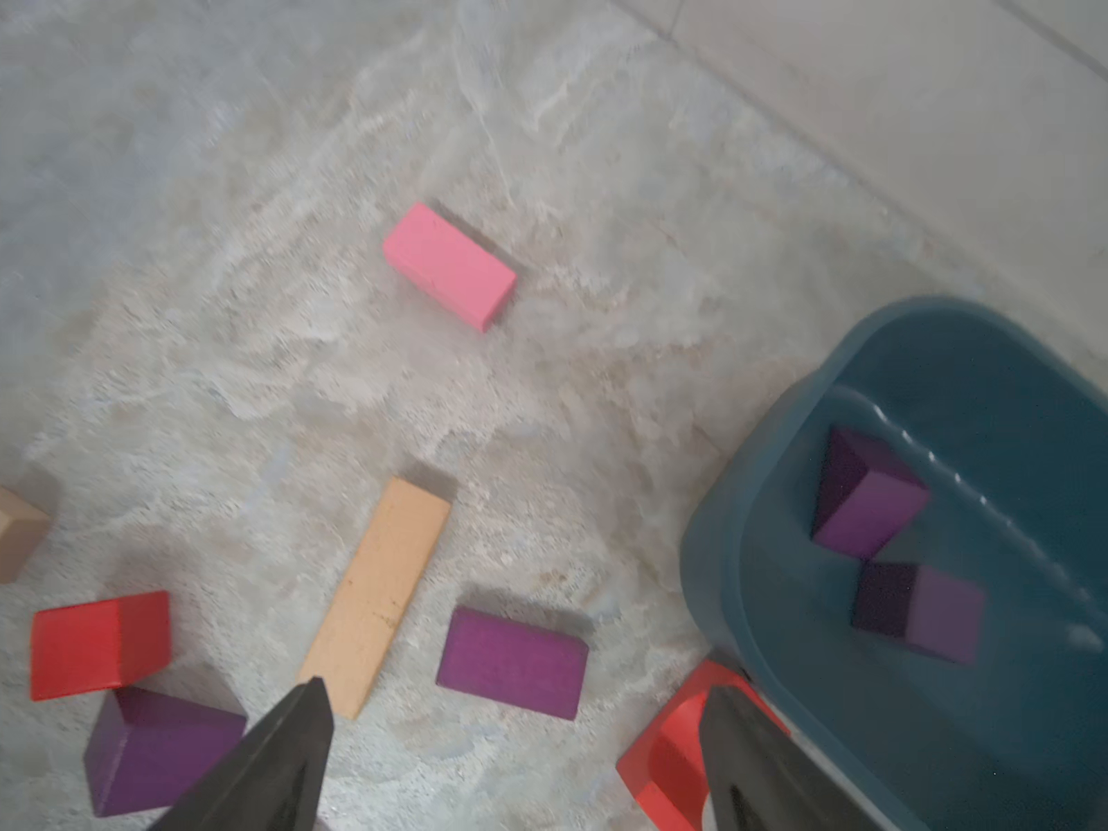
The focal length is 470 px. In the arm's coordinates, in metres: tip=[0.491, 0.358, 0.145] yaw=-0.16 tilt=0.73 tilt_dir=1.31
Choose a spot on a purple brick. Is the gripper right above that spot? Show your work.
Purple brick: pixel (512, 662)
Where the gripper would land: (501, 625)
Offset right in the image ≈ 0.005 m
Offset up in the image ≈ -0.013 m
Image right, in the arm's axes = (cos(yaw), sin(yaw)) = (cos(-0.16), sin(-0.16)) = (0.987, -0.159)
Image up, in the arm's axes = (-sin(yaw), cos(yaw)) = (0.159, 0.987)
Move = offset right × image right + offset up × image up = 0.005 × (0.987, -0.159) + (-0.013) × (0.159, 0.987) = (0.003, -0.014) m
Target = tip + move = (0.491, 0.358) + (0.003, -0.014) = (0.494, 0.344) m
Length of the move = √(0.003² + (-0.014)²) = 0.014 m
Lined up (within 0.02 m)? 0.014 < 0.02, so yes
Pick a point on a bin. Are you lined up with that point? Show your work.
Bin: pixel (733, 517)
Where the gripper would land: (501, 625)
Offset right in the image ≈ 0.076 m
Offset up in the image ≈ 0.039 m
Image right, in the arm's axes = (cos(yaw), sin(yaw)) = (cos(-0.16), sin(-0.16)) = (0.987, -0.159)
Image up, in the arm's axes = (-sin(yaw), cos(yaw)) = (0.159, 0.987)
Move = offset right × image right + offset up × image up = 0.076 × (0.987, -0.159) + 0.039 × (0.159, 0.987) = (0.081, 0.026) m
Target = tip + move = (0.491, 0.358) + (0.081, 0.026) = (0.572, 0.384) m
Length of the move = √(0.081² + 0.026²) = 0.085 m
Lined up (within 0.02 m)? 0.085 ≥ 0.02, so no
